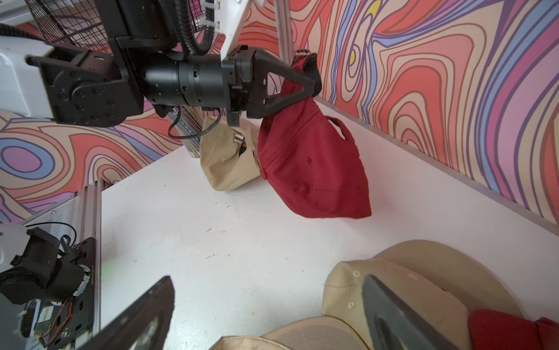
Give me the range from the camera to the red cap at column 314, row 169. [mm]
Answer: 255mm
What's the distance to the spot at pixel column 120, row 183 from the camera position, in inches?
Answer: 23.0in
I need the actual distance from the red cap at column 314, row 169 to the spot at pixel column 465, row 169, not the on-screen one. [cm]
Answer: 39.5cm
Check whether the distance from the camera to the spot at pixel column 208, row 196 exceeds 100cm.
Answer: no
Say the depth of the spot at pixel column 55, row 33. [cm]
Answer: 39.1cm
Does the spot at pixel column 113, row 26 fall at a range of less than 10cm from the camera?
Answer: no
